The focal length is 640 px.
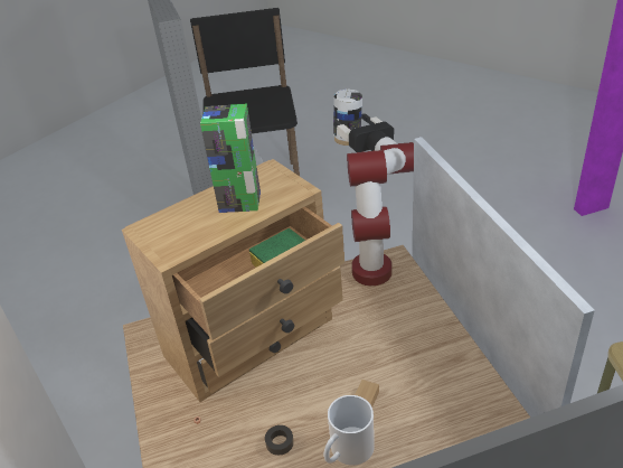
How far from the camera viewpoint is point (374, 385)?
134.3 cm

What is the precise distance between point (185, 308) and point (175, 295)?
0.183 feet

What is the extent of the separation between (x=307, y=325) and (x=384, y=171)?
39.1cm

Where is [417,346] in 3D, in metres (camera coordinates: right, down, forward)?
(0.238, 0.252, 1.447)

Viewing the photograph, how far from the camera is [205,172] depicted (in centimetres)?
269.8

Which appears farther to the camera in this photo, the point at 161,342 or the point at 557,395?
the point at 161,342

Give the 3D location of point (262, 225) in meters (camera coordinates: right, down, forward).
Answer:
(-0.096, -0.016, 1.246)

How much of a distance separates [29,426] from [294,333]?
2.038ft

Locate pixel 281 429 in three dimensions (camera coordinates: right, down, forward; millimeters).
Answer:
(-60, 388, 1283)

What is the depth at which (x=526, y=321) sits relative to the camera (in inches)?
49.79

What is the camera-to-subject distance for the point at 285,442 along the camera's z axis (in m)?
1.26

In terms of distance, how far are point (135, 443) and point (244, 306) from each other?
126.5cm

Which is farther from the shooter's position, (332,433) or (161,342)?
(161,342)

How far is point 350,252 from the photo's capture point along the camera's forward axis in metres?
2.89

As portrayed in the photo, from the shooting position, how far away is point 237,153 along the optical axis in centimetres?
118.6

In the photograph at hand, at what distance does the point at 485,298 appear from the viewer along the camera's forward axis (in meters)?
1.41

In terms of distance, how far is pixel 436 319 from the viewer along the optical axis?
1506 millimetres

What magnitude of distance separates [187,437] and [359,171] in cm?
68.0

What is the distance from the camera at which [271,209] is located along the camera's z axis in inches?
49.85

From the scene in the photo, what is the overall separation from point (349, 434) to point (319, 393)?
0.675 ft
